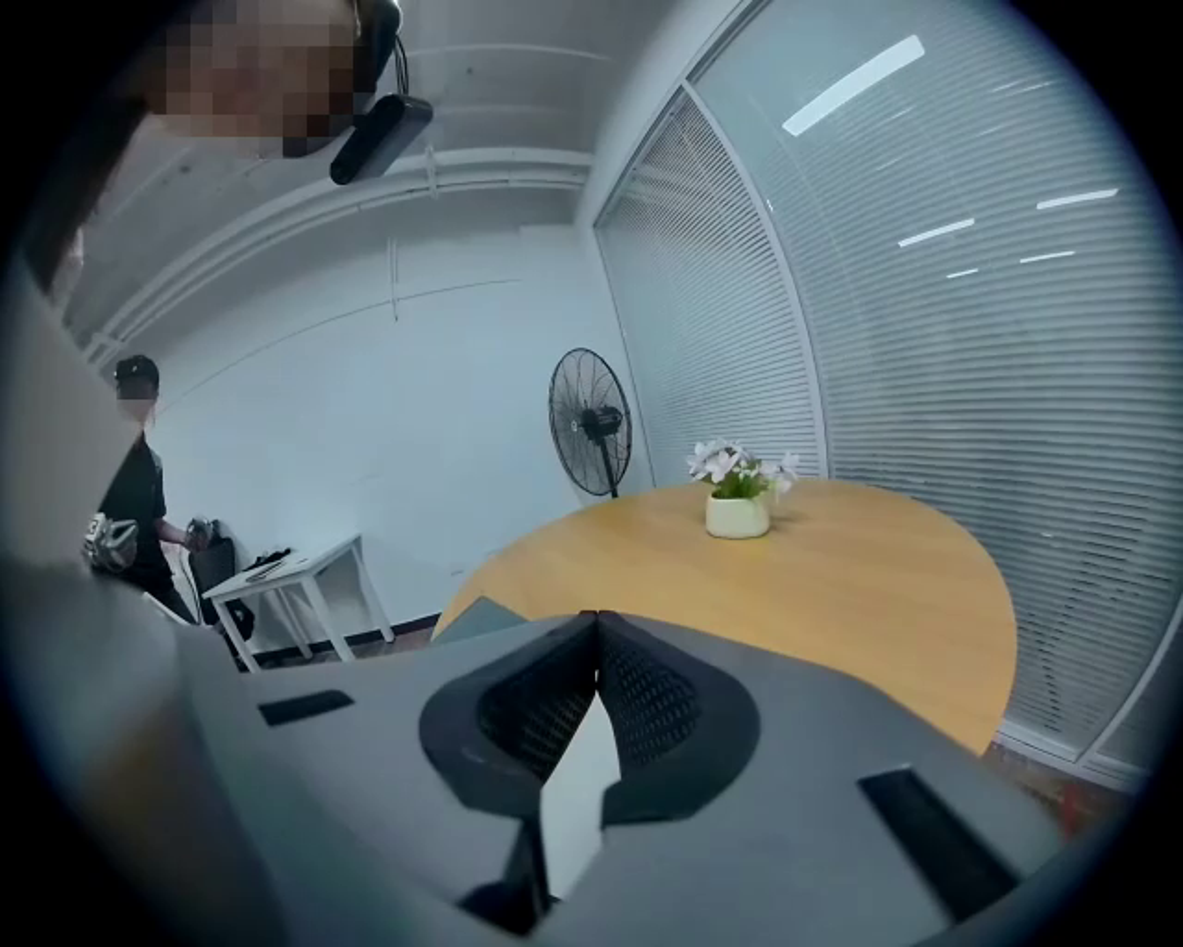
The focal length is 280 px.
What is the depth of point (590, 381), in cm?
142.7
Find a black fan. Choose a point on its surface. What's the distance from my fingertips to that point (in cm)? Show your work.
Where the fingertips would meet: pixel (579, 606), depth ≈ 10.7 cm
Black fan: pixel (588, 409), depth ≈ 143.3 cm
Ahead = object depth − fingertip depth = 143.3 − 10.7 = 132.6 cm
Right of the fingertips ≈ -3.3 cm
Down from the fingertips ≈ -39.2 cm
Distance = √(ahead² + right² + down²) = √(132.6² + (-3.3)² + (-39.2)²) = 138.3 cm
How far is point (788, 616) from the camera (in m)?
0.271
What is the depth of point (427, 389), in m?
1.483
